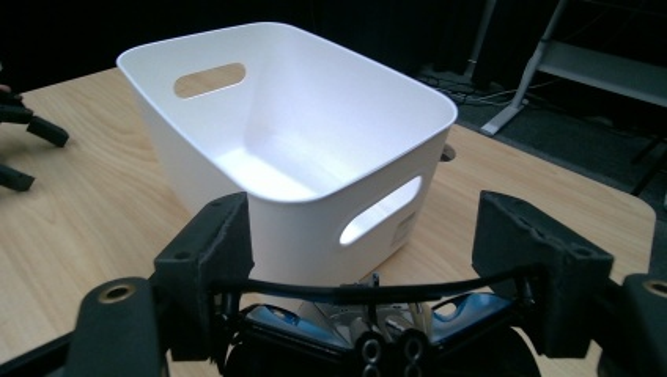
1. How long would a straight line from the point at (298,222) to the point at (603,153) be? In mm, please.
It's about 2041 mm.
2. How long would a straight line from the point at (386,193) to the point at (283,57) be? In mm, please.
It's about 251 mm.
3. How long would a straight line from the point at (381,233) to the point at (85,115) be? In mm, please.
It's about 474 mm.
